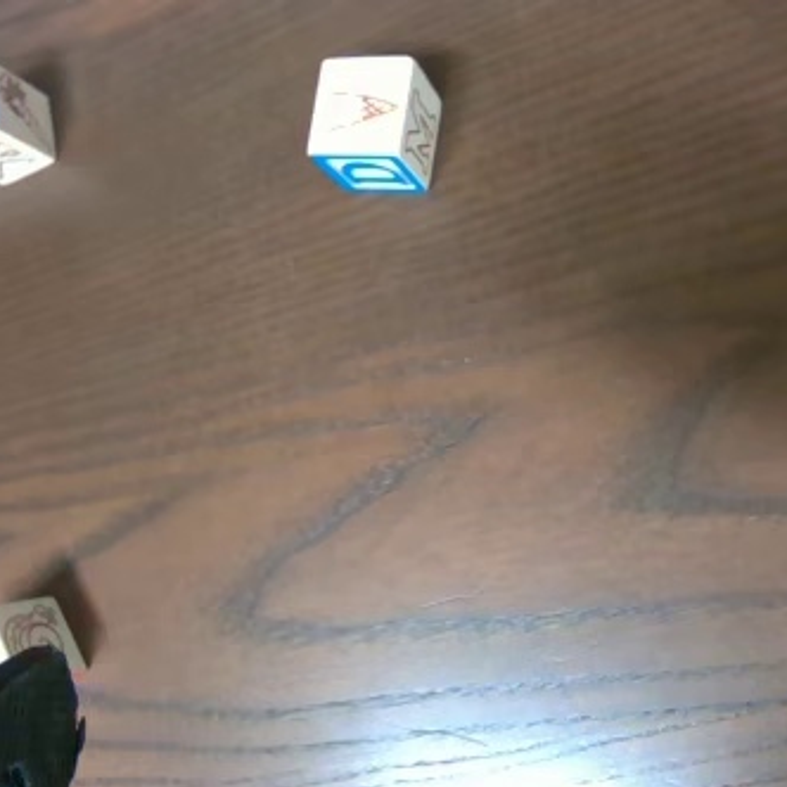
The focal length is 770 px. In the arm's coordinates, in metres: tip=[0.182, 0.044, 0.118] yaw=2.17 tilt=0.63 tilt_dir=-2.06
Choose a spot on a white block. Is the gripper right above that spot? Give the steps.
White block: pixel (375, 129)
Going straight down, the gripper lands at: (588, 600)
Gap right in the image ≈ -0.054 m
Gap up in the image ≈ 0.135 m
Image right, in the arm's axes = (cos(yaw), sin(yaw)) = (cos(2.17), sin(2.17)) = (-0.564, 0.826)
Image up, in the arm's axes = (-sin(yaw), cos(yaw)) = (-0.826, -0.564)
Move = gap right × image right + gap up × image up = -0.054 × (-0.564, 0.826) + 0.135 × (-0.826, -0.564) = (-0.081, -0.121) m
New position = tip + move = (0.182, 0.044) + (-0.081, -0.121) = (0.101, -0.077) m
Length of the move = √((-0.081)² + (-0.121)²) = 0.146 m
Lined up (within 0.02 m)? 0.146 ≥ 0.02, so no
